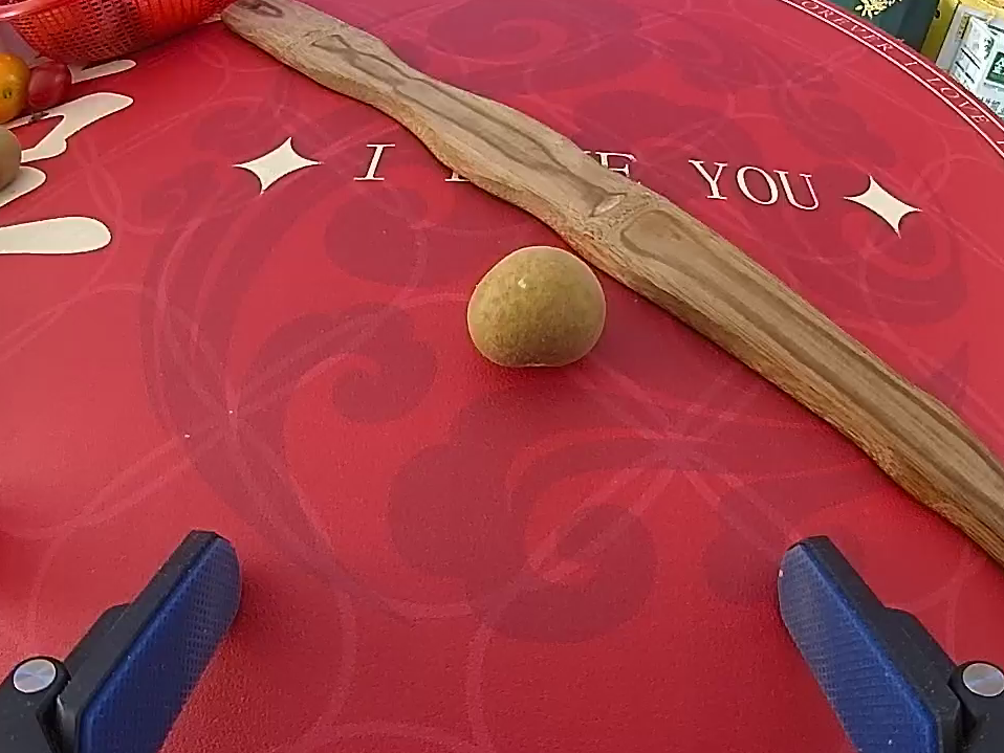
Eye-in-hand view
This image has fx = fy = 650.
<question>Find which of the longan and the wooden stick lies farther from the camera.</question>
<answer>The wooden stick</answer>
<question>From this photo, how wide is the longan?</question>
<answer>2.8cm</answer>
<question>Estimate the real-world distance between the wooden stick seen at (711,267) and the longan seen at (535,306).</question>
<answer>5.0cm</answer>
